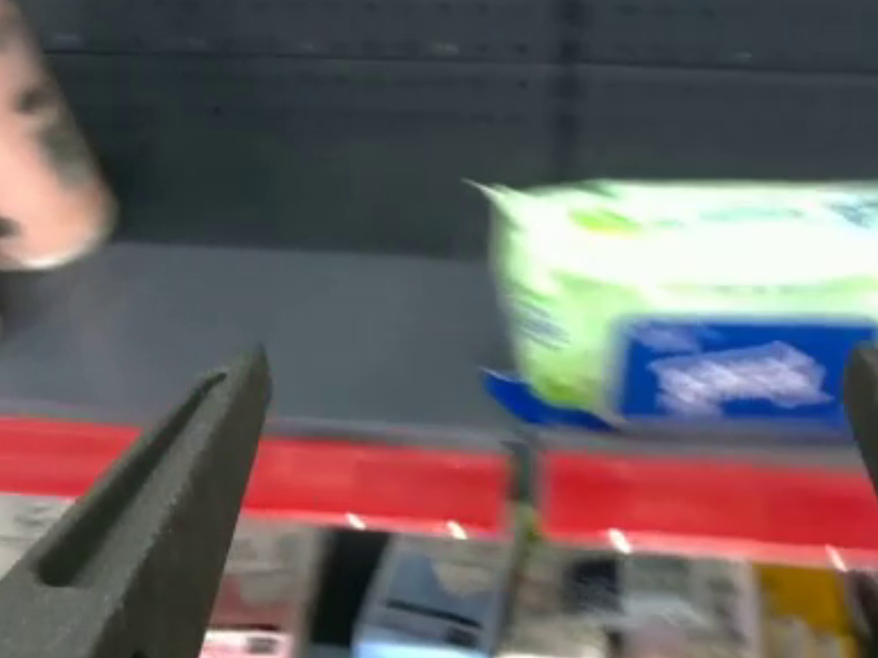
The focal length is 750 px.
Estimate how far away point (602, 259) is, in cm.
26.4
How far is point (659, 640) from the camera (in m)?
0.69
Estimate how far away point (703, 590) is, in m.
0.66
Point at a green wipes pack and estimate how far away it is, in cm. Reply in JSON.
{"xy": [691, 291], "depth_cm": 26.5}
